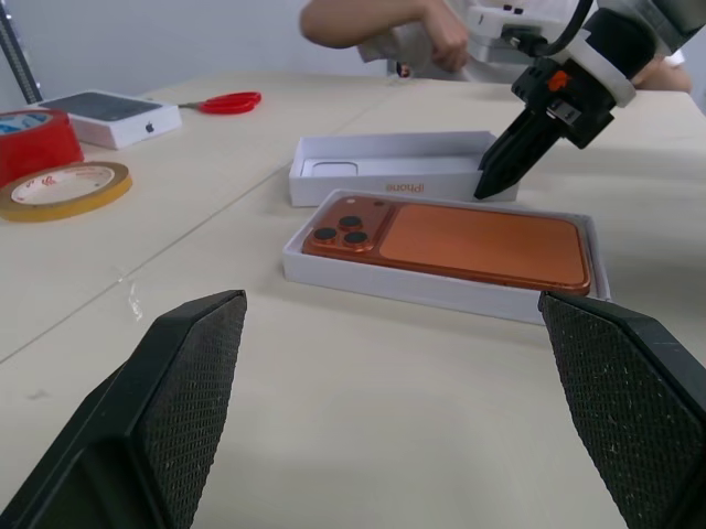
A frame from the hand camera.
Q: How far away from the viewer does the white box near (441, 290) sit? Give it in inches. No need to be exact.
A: 9
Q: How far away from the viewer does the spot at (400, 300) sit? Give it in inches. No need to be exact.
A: 10
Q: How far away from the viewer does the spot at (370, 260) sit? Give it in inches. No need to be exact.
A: 10
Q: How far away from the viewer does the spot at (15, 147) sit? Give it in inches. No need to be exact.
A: 15
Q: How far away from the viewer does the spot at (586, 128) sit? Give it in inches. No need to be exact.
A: 11
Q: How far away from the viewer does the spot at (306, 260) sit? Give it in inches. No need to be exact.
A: 10
